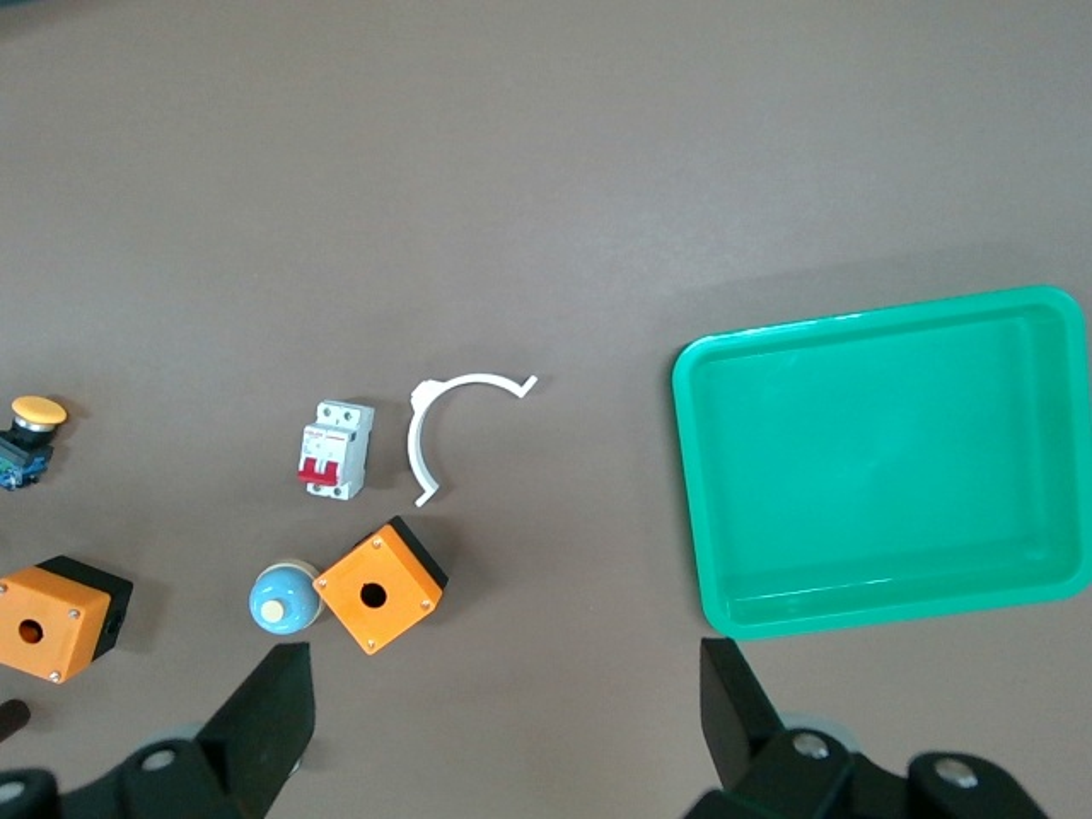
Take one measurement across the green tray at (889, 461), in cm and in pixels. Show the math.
Physical size ≈ 26.4 cm
Opposite edges: (871, 310), (914, 616)
Size in the image = √((914 - 871)² + (616 - 310)²) = 309 px
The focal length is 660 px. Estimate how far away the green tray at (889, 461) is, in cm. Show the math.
Distance = focal length × physical size / size in the image = 660 × 26.4 / 309 = 56.4 cm
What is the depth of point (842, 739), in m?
0.603
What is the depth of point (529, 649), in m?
0.606
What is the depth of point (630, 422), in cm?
57.6
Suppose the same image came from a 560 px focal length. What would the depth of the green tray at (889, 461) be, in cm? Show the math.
Distance = focal length × physical size / size in the image = 560 × 26.4 / 309 = 47.8 cm
